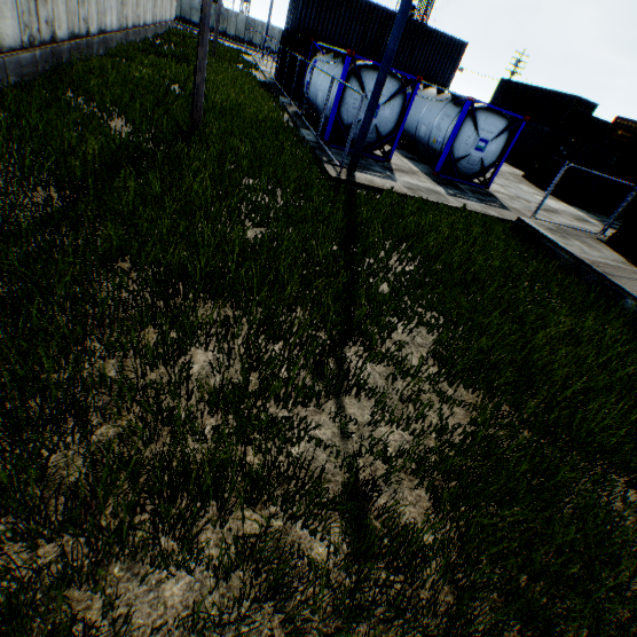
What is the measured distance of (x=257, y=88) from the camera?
18.8 m

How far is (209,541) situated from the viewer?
248cm

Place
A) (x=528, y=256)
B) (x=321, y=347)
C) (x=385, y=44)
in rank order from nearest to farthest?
(x=321, y=347), (x=528, y=256), (x=385, y=44)

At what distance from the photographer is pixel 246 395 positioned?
11.9 feet

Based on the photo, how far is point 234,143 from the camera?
32.4 ft

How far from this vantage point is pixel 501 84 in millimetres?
41859

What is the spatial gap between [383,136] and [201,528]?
50.1 ft

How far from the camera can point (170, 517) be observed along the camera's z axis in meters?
2.50

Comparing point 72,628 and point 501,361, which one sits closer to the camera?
point 72,628

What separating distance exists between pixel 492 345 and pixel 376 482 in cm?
319

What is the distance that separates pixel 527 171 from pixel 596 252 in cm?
1647

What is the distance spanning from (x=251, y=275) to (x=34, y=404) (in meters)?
2.69

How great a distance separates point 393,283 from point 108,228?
4551mm

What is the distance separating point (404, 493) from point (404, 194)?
403 inches

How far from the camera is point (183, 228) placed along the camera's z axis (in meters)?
5.88

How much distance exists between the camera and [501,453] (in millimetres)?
3938

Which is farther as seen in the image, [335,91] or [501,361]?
[335,91]

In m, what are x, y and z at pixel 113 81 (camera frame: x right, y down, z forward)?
(-6.35, -7.35, 11.44)

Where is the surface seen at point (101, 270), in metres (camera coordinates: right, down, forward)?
(-2.56, -0.56, 4.32)

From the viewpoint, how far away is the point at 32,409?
3.06 m

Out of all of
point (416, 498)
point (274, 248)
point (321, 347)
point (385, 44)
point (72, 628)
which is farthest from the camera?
point (385, 44)

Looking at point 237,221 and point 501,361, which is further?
point 237,221

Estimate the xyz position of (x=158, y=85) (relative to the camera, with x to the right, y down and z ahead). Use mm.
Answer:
(-5763, -8405, 13272)
